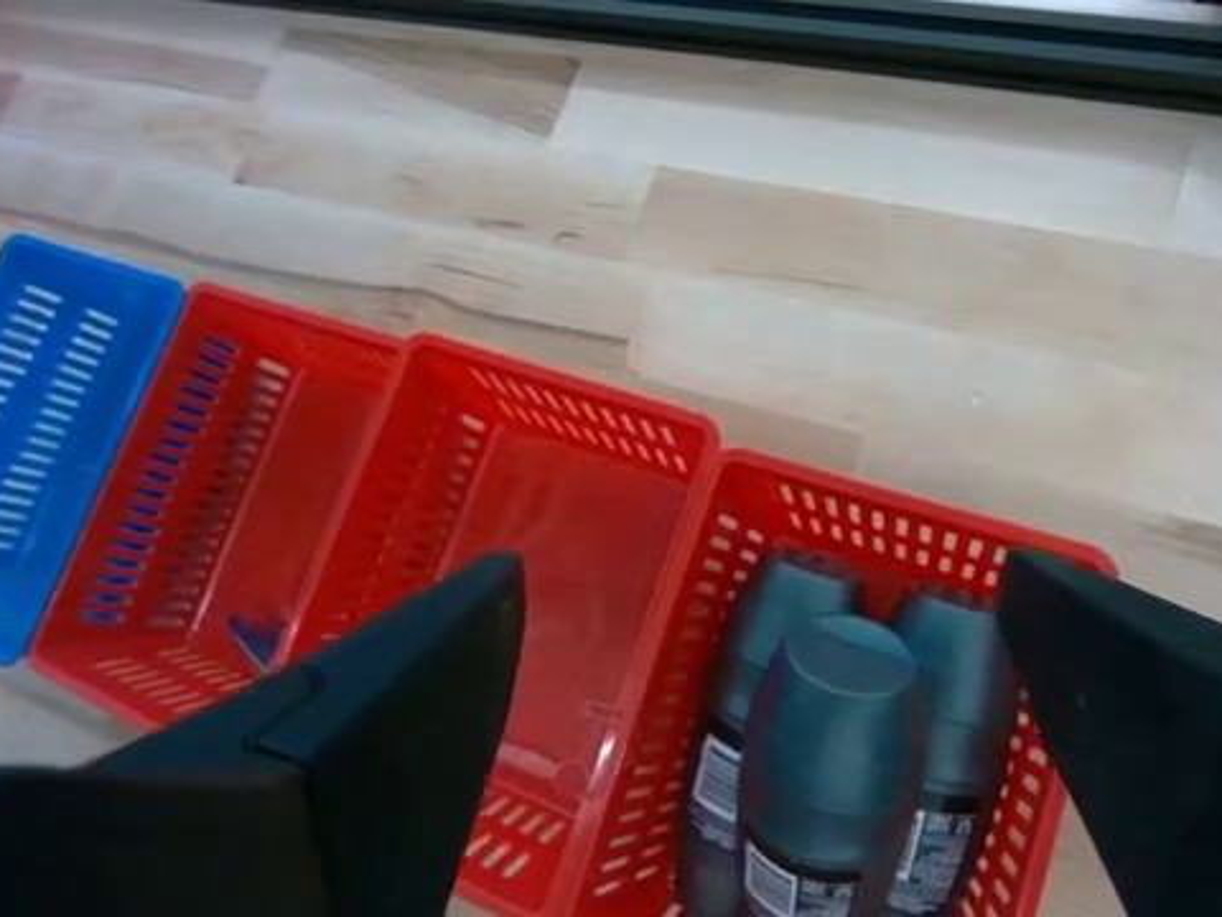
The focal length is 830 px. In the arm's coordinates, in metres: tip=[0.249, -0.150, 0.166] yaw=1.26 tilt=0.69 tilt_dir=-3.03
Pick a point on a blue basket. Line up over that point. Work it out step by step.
Blue basket: at (8, 449)
Where the gripper would land: (875, 633)
Gap right in the image: about -0.376 m
Gap up in the image: about 0.085 m
Image right, in the arm's axes = (cos(yaw), sin(yaw)) = (cos(1.26), sin(1.26)) = (0.306, 0.952)
Image up, in the arm's axes = (-sin(yaw), cos(yaw)) = (-0.952, 0.306)
Move = gap right * image right + gap up * image up = -0.376 * (0.306, 0.952) + 0.085 * (-0.952, 0.306) = (-0.196, -0.332) m
Goal = tip + move = (0.249, -0.150) + (-0.196, -0.332) = (0.053, -0.482) m
Length of the move = sqrt((-0.196)^2 + (-0.332)^2) = 0.386 m
Already lined up (within 0.02 m)? 0.386 >= 0.02, so no
